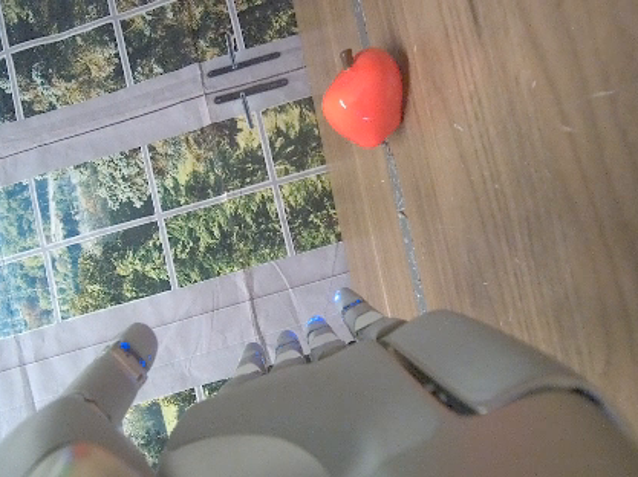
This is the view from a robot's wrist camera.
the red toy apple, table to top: 1.9 inches.
